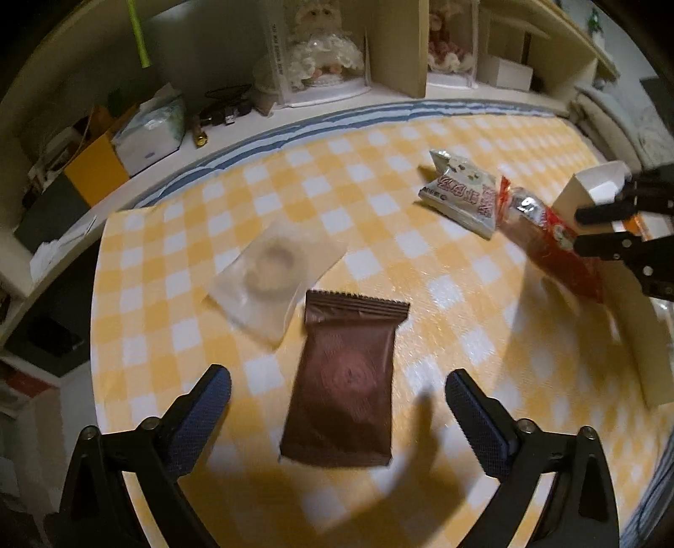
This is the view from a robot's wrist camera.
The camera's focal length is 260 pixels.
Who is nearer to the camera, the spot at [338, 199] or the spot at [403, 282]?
The spot at [403, 282].
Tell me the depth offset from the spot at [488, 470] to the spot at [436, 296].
~0.088 metres.
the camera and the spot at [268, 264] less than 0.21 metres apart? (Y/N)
Y.
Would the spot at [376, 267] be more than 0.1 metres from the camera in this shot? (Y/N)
Y.
